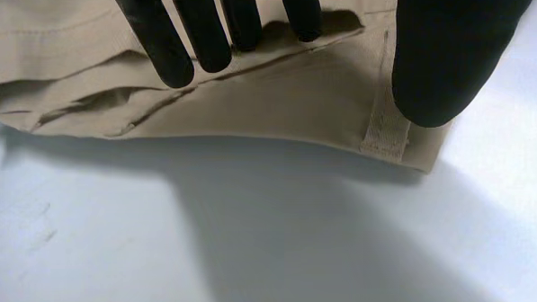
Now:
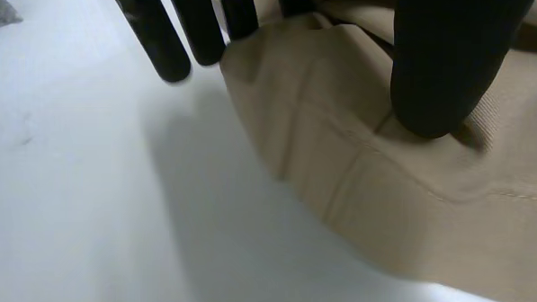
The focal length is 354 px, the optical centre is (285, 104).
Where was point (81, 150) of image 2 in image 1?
[117, 234]
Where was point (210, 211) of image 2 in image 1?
[291, 280]
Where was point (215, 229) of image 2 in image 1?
out of view
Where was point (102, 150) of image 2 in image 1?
[141, 230]
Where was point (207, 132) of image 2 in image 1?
[260, 185]
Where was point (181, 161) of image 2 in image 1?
[238, 225]
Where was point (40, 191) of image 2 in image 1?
[74, 295]
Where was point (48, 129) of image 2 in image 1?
[74, 217]
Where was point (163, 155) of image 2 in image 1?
[215, 221]
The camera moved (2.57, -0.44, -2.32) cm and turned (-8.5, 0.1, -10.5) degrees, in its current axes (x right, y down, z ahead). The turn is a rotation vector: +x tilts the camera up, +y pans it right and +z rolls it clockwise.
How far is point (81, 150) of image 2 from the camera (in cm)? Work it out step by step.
Same point in image 1: (117, 234)
Lens distortion: small
Corrected for the turn = (117, 234) rotated by (8.5, -0.1, 10.5) degrees = (107, 146)
Shift in x = 107 - 81 = 26 px
Pixels from centre = 107 - 285 = -178 px
Depth = (focal length * move right - pixels from centre * move ahead) / shift = (354 * 2.57 - (-178) * (-2.32)) / 26 = (909.78 - 412.96) / 26 = 496.82 / 26 = 19.1 cm
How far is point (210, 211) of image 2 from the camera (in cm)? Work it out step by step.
Same point in image 1: (291, 280)
Lens distortion: small
Corrected for the turn = (291, 280) rotated by (8.5, -0.1, 10.5) degrees = (264, 217)
Shift in x = 264 - 210 = 54 px
Pixels from centre = 264 - 285 = -21 px
Depth = (focal length * move right - pixels from centre * move ahead) / shift = (354 * 2.57 - (-21) * (-2.32)) / 54 = (909.78 - 48.72) / 54 = 861.06 / 54 = 15.9 cm
